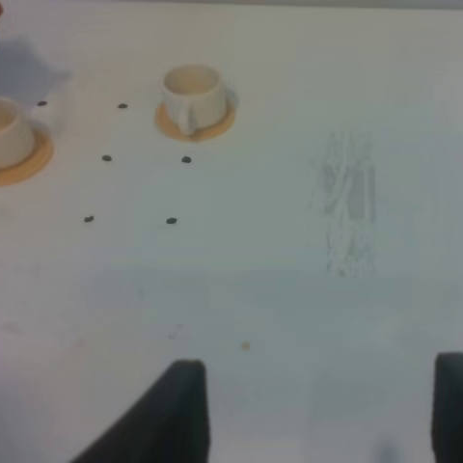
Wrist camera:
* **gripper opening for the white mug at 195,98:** 6 cm
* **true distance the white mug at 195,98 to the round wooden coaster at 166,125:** 5 cm
